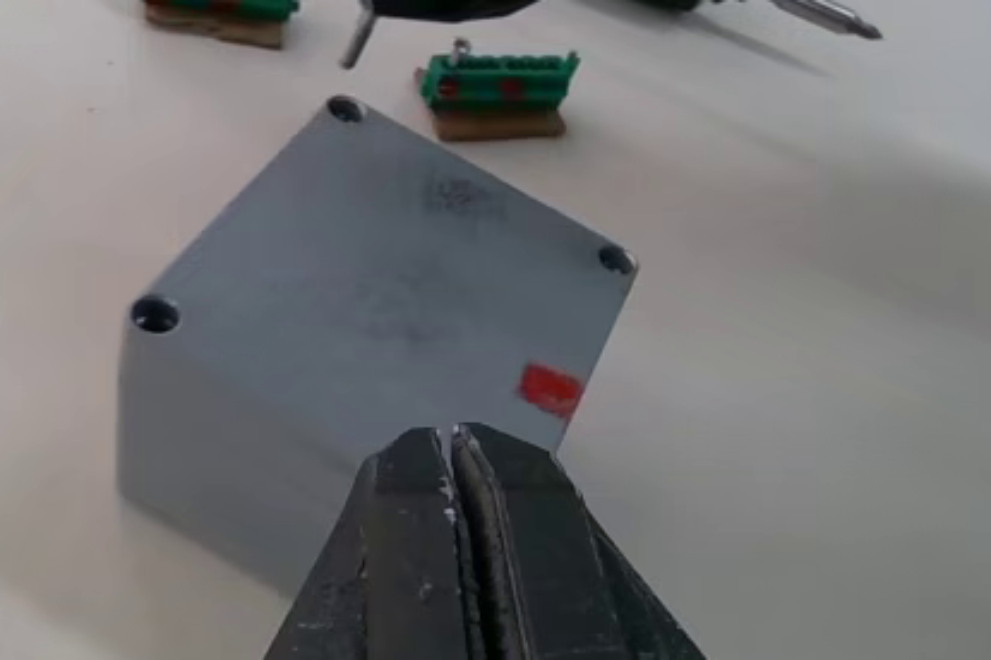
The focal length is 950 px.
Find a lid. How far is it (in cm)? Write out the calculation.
Position in the image: (377, 265)
Edge pixels: (224, 212), (571, 408)
Size in pixels = √((571 − 224)² + (408 − 212)²) = 399 px
Real size ≈ 6.8 cm
Depth = focal length × real size / size in pixels = 950 × 6.8 / 399 = 16.2 cm
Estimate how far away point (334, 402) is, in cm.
14.7
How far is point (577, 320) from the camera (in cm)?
17.1
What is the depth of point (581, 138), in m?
0.29
